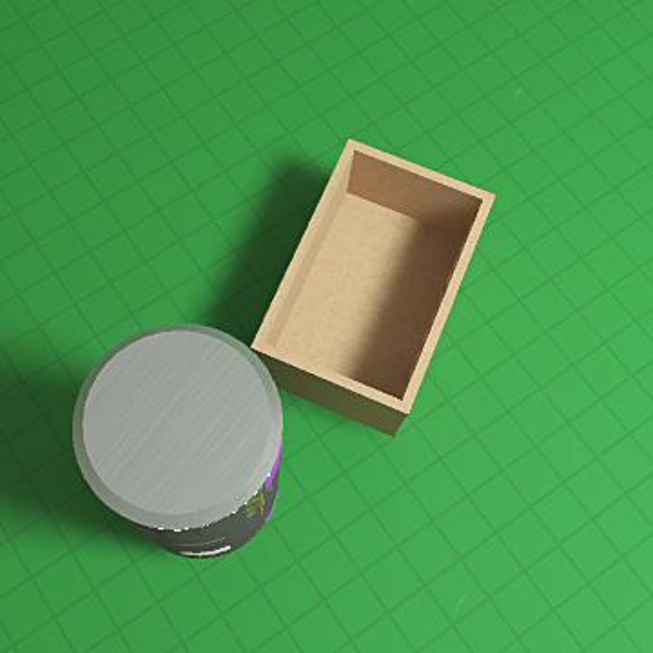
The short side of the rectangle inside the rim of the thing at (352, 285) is 61mm.
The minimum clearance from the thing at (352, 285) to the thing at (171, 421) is 20mm.
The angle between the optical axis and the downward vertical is 20 deg.
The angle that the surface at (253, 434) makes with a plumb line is 90 deg.
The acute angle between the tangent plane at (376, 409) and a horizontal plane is 89 deg.
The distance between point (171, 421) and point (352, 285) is 165mm.
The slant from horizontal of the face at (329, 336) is 0 deg.
